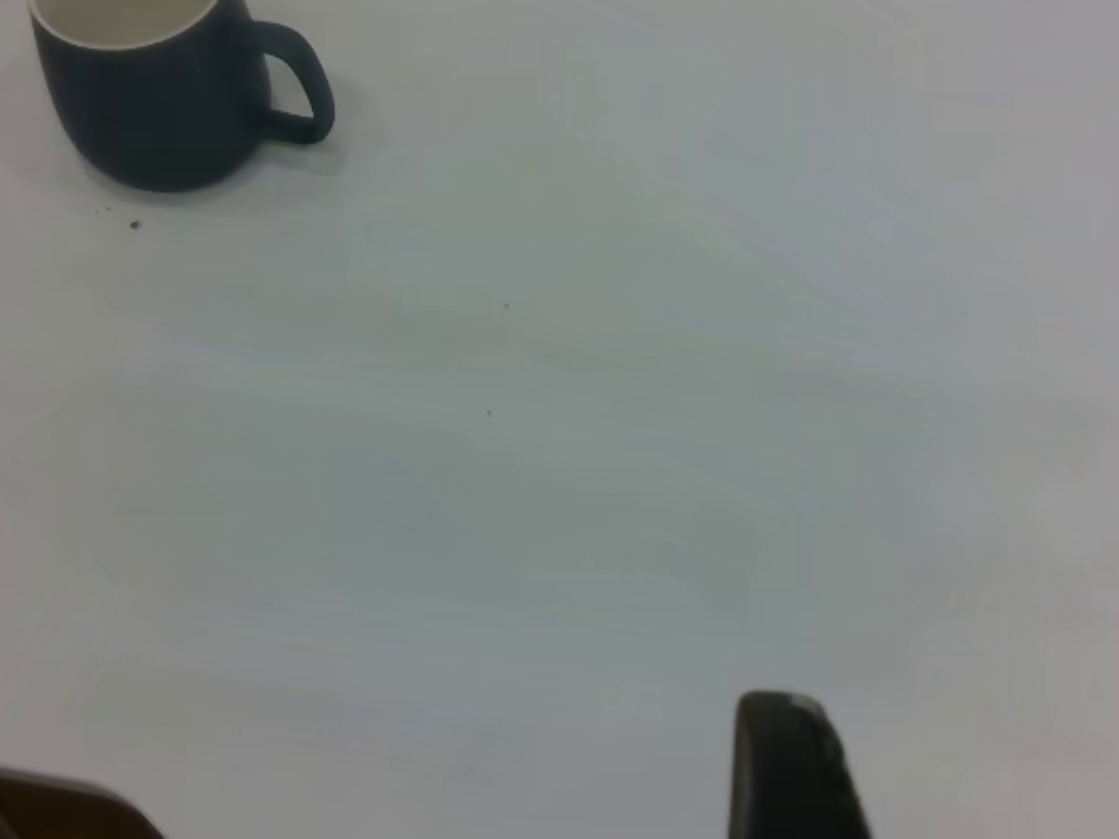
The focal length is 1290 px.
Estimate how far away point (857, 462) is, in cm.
51.6
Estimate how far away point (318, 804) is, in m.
0.455
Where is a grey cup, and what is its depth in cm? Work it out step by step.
Pixel: (145, 94)
Edge pixels: (52, 97), (250, 16)
Size in pixels = √((250 - 52)² + (97 - 16)²) = 214 px
Actual size ≈ 9.2 cm
Distance = focal length · actual size / size in pixels = 1290 · 9.2 / 214 = 55.5 cm
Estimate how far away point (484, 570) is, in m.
0.496
